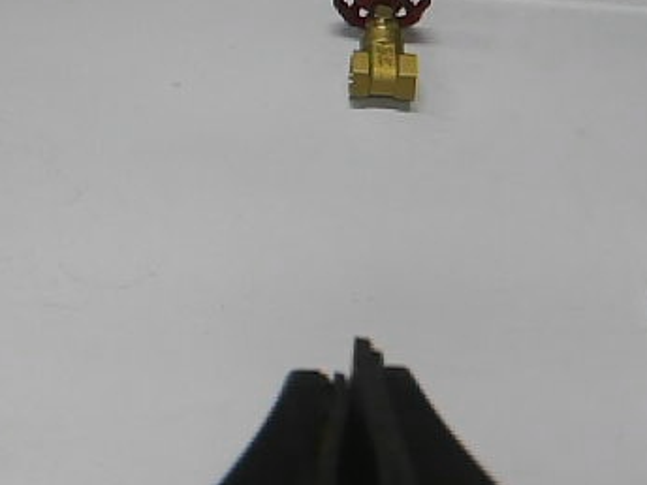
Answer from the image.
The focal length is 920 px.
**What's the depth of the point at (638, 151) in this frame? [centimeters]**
47

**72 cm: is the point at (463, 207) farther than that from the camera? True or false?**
False.

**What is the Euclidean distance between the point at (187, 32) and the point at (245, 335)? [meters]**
0.20

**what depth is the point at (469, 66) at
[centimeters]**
51

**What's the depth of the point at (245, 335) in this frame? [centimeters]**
38

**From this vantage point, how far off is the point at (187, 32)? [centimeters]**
51

